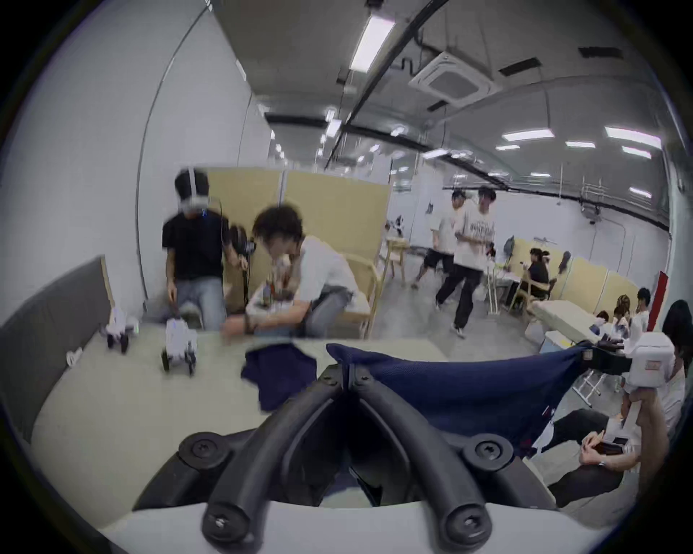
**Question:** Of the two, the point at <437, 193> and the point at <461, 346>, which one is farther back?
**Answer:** the point at <437, 193>

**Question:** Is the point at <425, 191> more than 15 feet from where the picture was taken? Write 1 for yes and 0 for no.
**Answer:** 1

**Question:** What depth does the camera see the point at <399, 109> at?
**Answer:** approx. 17.6 feet

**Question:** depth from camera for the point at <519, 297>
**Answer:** approx. 9.3 feet

